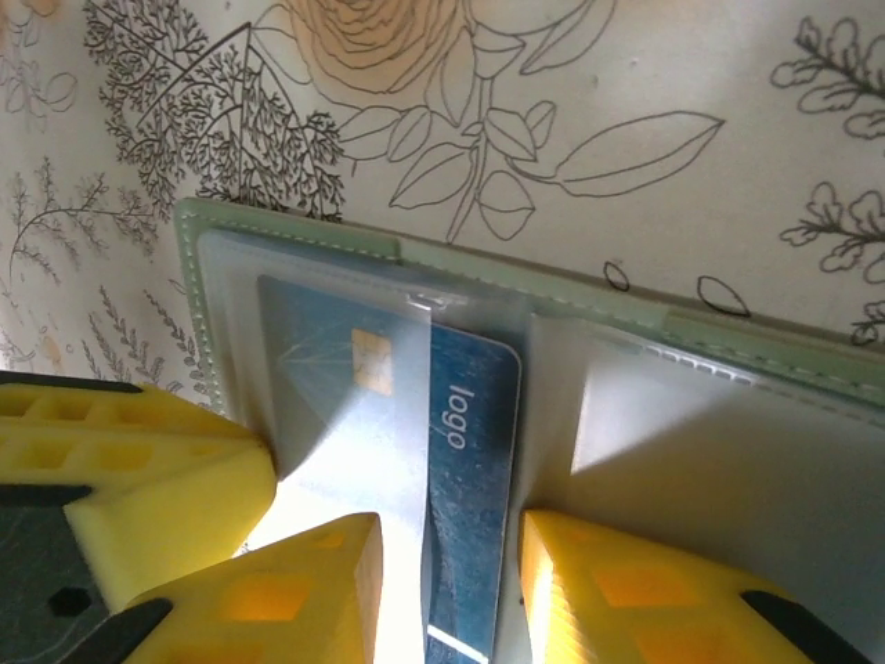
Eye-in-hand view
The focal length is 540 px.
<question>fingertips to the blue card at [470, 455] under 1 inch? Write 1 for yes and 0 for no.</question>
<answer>1</answer>
